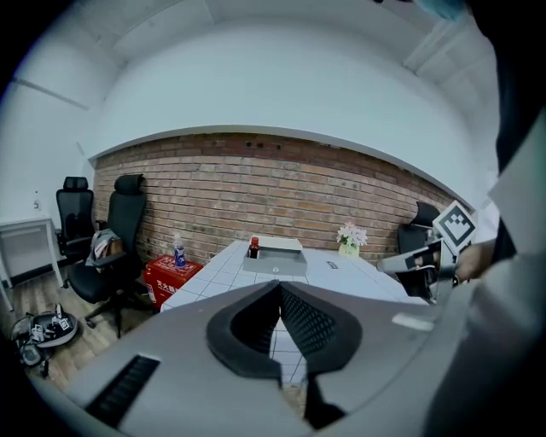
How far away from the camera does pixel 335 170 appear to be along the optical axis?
0.77m

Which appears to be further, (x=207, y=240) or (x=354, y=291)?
(x=207, y=240)

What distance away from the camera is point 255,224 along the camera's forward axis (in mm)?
804

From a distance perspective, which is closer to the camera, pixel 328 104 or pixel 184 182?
pixel 328 104

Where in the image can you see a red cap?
(254, 240)

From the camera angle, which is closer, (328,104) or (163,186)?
(328,104)

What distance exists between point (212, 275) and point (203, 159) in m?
0.76

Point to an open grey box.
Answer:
[275,261]

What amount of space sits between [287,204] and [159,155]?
1085 mm

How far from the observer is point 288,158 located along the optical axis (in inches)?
30.20

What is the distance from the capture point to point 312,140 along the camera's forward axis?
2.324 feet

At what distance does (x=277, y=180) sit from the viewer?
0.78 m

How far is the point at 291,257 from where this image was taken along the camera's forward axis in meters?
0.59

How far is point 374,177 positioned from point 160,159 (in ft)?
5.35

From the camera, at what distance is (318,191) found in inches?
30.78

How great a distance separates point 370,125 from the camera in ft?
1.93

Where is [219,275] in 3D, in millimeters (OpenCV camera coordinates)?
(-187, 197, 401)

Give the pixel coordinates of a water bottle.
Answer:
(179,251)

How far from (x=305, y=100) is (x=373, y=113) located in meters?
0.46

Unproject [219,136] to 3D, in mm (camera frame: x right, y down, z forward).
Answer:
(-374, -559, 758)
